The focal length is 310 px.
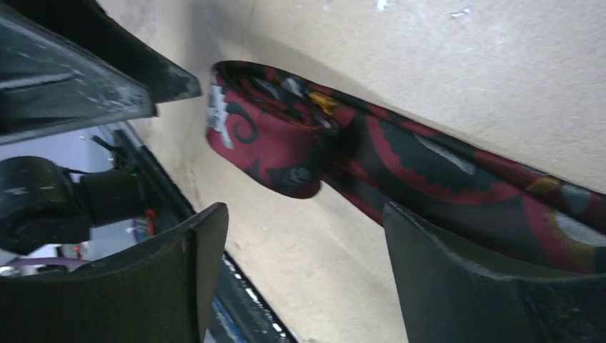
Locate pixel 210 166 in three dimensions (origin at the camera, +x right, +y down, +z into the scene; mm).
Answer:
(-89, -10, 280)

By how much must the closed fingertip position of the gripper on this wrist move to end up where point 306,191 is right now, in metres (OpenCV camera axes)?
(0.000, -0.008, 0.010)

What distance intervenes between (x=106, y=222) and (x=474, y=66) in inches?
14.98

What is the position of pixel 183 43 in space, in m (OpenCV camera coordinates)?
(-0.110, -0.117, 0.269)

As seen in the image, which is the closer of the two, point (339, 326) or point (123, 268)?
point (123, 268)

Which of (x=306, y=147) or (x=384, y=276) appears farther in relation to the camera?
(x=384, y=276)

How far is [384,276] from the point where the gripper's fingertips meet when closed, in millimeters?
63

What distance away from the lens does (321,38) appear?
0.550ft

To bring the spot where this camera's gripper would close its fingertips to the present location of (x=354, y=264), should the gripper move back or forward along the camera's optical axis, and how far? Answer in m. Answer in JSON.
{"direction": "forward", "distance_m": 0.034}

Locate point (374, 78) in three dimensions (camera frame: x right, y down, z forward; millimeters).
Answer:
(32, -48, 151)

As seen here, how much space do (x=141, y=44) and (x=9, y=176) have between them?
0.205m

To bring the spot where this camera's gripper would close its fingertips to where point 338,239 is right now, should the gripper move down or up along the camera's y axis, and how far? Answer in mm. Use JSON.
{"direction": "down", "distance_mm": 23}

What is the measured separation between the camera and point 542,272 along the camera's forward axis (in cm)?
6.5

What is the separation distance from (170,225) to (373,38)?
11.55 inches

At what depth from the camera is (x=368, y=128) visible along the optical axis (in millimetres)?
153

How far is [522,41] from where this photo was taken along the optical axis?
0.357 feet

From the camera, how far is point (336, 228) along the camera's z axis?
0.188 meters

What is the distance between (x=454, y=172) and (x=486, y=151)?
1.4 centimetres

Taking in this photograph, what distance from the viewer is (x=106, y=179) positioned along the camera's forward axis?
1.145 ft

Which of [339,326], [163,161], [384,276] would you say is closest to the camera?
[384,276]

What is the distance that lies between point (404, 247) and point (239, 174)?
0.537 ft

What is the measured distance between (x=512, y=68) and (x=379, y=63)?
0.184ft

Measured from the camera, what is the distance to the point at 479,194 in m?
0.122

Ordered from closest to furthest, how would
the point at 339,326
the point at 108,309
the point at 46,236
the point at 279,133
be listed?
the point at 108,309 → the point at 279,133 → the point at 339,326 → the point at 46,236

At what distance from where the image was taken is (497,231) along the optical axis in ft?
0.390

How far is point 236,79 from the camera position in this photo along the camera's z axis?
171mm

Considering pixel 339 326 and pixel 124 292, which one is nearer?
pixel 124 292
